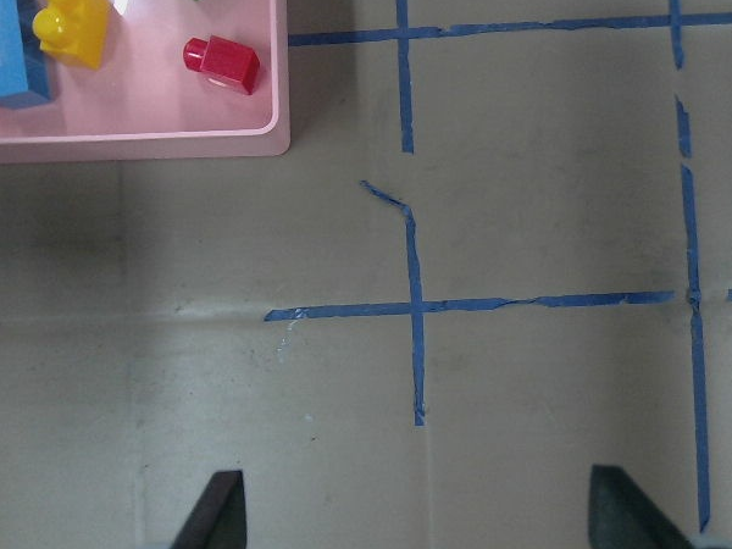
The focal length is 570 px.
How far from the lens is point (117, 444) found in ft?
1.626

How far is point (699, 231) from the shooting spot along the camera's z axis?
1.585ft

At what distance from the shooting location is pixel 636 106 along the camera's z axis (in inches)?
19.18

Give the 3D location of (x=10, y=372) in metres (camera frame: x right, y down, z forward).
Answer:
(-0.313, 0.086, 0.500)

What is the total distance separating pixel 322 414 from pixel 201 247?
179 mm

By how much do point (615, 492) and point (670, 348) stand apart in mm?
407

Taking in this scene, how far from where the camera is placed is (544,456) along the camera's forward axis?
0.483 meters

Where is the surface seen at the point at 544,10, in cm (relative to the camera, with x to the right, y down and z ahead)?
(15.5, -23.0, 49.2)

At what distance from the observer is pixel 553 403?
0.484m

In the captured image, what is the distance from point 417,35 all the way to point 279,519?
1.429 feet

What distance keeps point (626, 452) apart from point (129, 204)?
48.0 cm

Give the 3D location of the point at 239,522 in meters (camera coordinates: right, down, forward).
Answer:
(-0.031, 0.062, 0.141)

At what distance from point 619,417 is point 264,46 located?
443 millimetres

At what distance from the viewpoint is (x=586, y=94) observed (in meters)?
0.489

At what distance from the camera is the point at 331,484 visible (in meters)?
0.488

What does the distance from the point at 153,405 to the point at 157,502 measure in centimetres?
8.4

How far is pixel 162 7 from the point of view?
1.644ft

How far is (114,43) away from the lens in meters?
0.502
